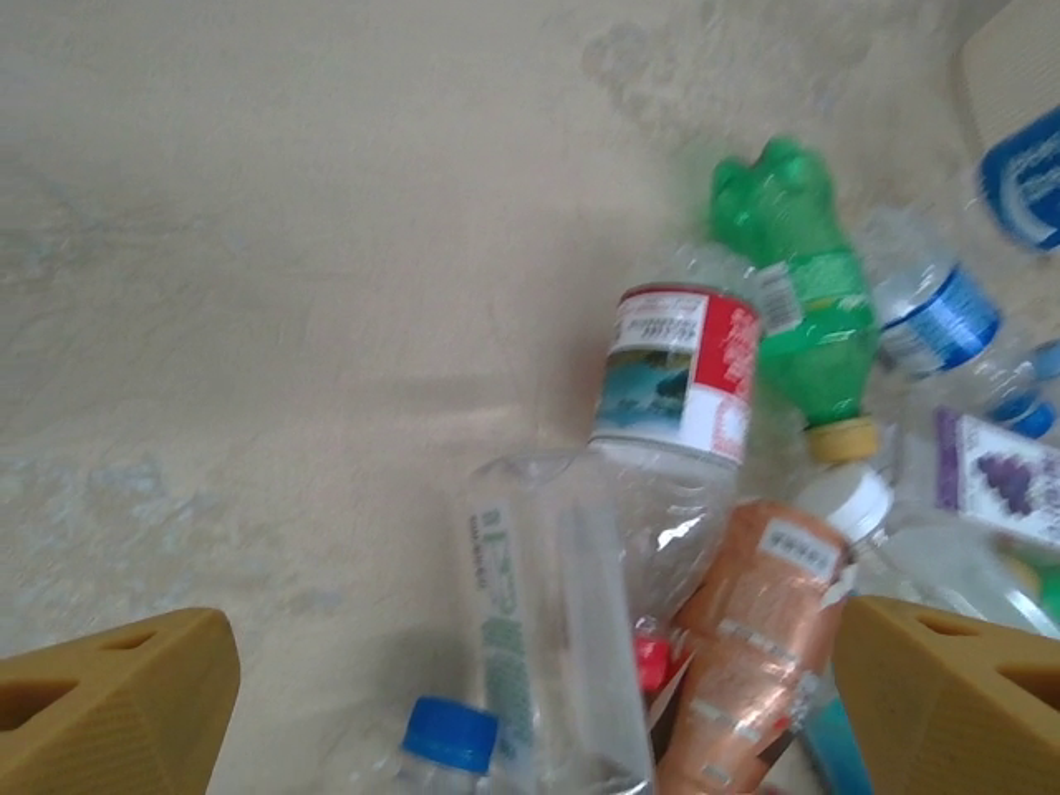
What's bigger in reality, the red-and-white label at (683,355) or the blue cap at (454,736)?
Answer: the red-and-white label
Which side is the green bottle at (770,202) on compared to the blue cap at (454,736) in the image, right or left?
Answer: right
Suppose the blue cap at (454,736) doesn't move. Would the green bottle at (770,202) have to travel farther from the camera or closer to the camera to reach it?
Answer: closer
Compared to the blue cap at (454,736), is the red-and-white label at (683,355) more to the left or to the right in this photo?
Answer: right
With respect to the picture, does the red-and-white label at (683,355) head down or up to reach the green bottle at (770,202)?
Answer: up
